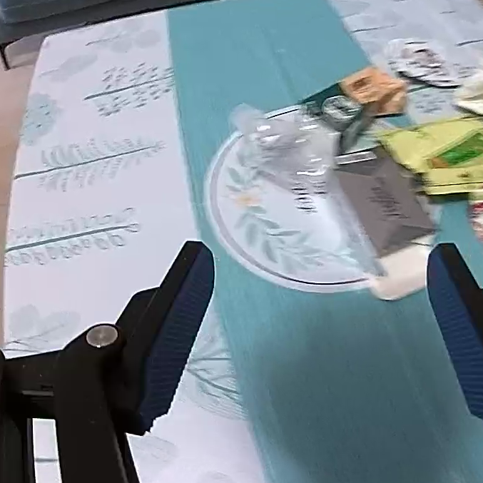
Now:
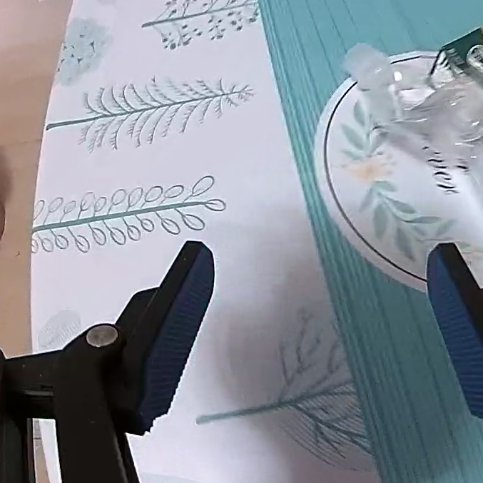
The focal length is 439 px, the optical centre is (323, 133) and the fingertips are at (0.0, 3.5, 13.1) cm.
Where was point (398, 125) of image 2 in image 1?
[265, 164]
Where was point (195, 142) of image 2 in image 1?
[121, 184]
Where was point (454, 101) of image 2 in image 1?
[299, 142]
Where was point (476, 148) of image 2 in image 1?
[328, 177]
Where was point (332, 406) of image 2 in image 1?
[211, 368]
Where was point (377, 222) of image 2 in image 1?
[249, 237]
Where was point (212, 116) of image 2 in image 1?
[133, 165]
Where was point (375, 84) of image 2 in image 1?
[253, 134]
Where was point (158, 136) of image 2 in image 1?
[95, 181]
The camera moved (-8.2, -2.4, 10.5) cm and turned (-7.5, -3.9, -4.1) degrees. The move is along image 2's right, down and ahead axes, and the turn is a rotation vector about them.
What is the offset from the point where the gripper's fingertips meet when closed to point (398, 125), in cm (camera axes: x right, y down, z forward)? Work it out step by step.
Same point in image 1: (265, 164)
Lens distortion: small
Corrected for the turn = (265, 164) rotated by (7.5, 3.9, 4.1) degrees = (295, 103)
Parallax in x = 295 - 398 = -103 px
Pixels from centre = 295 - 323 = -28 px
Depth = (focal length * move right - pixels from centre * move ahead) / parallax = (439 * (-8.2) - (-28) * 10.5) / (-103) = (-3599.8 - (-294)) / (-103) = -3305.8 / (-103) = 32.1 cm
Right of the camera = (x - centre x) * depth / focal length = (398 - 323) * 32.1 / 439 = 5.5 cm
Down from the camera = (y - centre y) * depth / focal length = (125 - 133) * 32.1 / 439 = -0.6 cm
From the fingertips = (right, down, depth) - fingertips = (5.5, -0.6, 32.1) - (0.0, 3.5, 13.1) = (5.5, -4.1, 19.0) cm
Would the fingertips close on that exact spot? no
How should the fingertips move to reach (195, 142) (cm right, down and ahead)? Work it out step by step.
Same point in image 1: (121, 184)
Lens distortion: too large to triangulate
Depth ~ 32.6 cm
Right of the camera ~ -9.7 cm
Down from the camera ~ 0.7 cm
From the fingertips = (right, down, depth) - fingertips = (-9.7, 0.7, 32.6) - (0.0, 3.5, 13.1) = (-9.7, -2.8, 19.5) cm
Would the fingertips close on that exact spot? no
